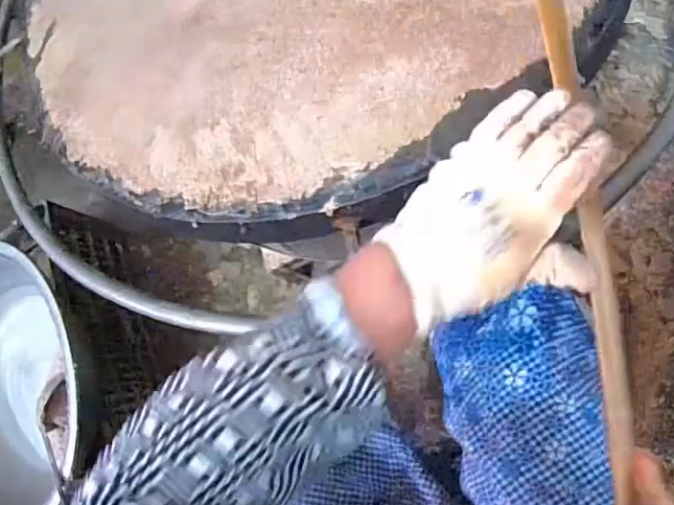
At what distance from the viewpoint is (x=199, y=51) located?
500 millimetres

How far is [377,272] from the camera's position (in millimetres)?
333

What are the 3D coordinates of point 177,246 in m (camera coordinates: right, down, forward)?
(-0.301, -0.015, 1.080)

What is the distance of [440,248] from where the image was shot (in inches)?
13.15

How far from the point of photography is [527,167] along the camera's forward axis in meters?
0.334

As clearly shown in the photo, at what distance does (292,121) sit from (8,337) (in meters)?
0.725

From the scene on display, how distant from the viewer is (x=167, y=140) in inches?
19.31

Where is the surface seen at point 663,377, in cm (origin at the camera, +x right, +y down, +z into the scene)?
(51.5, 19.4, 81.8)

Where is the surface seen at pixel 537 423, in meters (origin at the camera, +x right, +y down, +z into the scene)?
(0.150, 0.130, 0.414)

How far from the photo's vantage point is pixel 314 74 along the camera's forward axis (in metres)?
0.464

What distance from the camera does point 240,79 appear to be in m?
0.481

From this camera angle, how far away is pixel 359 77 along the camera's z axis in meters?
0.452

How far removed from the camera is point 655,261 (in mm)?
846
